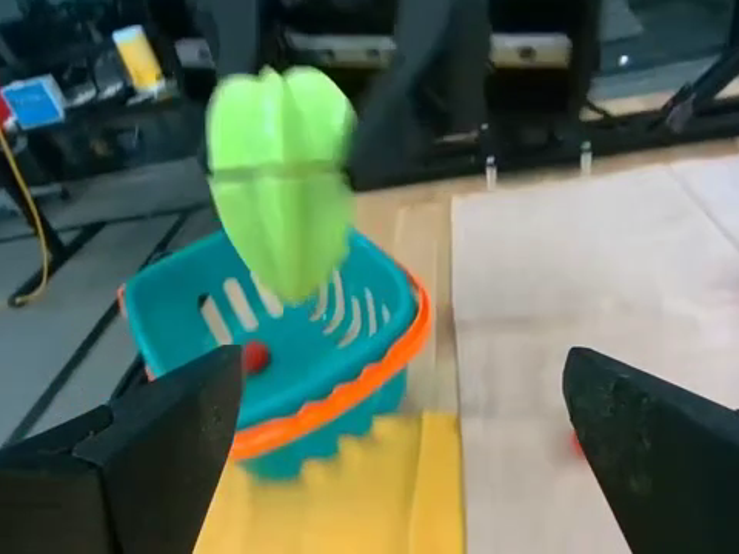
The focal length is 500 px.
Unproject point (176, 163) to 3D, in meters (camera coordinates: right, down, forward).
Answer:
(-1.364, -0.797, 3.488)

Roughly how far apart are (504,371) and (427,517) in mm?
118

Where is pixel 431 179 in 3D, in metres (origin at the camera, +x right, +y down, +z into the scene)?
(0.077, -0.121, 0.622)

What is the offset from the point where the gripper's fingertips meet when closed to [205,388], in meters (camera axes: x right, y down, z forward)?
(-0.037, -0.001, -0.024)

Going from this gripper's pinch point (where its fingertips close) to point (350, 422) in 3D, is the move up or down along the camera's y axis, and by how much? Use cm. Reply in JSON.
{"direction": "down", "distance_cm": 7.0}

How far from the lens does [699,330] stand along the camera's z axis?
1.125ft

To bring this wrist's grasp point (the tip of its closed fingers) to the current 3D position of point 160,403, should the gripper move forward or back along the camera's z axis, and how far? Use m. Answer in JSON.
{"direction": "back", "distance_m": 0.034}

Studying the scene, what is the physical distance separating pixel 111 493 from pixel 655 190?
55.1 centimetres

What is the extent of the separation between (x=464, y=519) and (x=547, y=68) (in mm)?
227

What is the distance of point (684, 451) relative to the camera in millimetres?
71

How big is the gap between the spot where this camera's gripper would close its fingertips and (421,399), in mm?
249

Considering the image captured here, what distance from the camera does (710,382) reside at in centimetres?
30.9

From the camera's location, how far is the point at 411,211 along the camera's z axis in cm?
57.1

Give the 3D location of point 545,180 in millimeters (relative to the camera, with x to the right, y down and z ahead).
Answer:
(196, -107, 559)

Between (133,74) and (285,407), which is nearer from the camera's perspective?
(285,407)

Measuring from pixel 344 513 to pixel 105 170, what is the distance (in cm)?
389.5

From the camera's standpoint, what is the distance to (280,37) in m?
0.19

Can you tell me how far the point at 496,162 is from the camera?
1.932ft

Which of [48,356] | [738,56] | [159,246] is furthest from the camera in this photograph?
[159,246]

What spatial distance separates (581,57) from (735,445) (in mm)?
164

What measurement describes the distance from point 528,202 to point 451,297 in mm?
169

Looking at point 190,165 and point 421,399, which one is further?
point 190,165

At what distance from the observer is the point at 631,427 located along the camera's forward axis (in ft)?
0.27

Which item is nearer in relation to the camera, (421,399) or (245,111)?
(245,111)

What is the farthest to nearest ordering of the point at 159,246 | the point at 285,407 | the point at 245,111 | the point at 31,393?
the point at 159,246 → the point at 31,393 → the point at 285,407 → the point at 245,111

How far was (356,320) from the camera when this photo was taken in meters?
0.40

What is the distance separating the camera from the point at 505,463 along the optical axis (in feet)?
0.96
